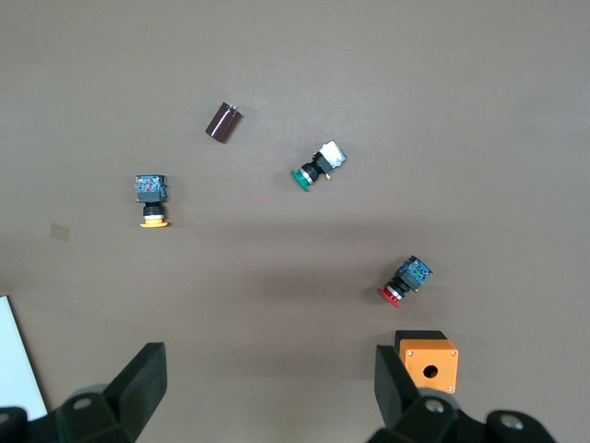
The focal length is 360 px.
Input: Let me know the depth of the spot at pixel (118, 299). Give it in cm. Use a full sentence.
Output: In camera coordinates, the spot at pixel (118, 299) has a depth of 58 cm.
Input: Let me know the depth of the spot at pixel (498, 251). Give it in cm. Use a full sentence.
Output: In camera coordinates, the spot at pixel (498, 251) has a depth of 55 cm.
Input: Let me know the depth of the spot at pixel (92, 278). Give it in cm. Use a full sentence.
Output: In camera coordinates, the spot at pixel (92, 278) has a depth of 57 cm.
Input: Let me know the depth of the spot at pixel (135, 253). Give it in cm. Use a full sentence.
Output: In camera coordinates, the spot at pixel (135, 253) has a depth of 57 cm.
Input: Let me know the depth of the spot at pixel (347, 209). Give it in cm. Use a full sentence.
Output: In camera coordinates, the spot at pixel (347, 209) has a depth of 55 cm.
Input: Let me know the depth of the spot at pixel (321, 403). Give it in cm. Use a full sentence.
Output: In camera coordinates, the spot at pixel (321, 403) has a depth of 60 cm.
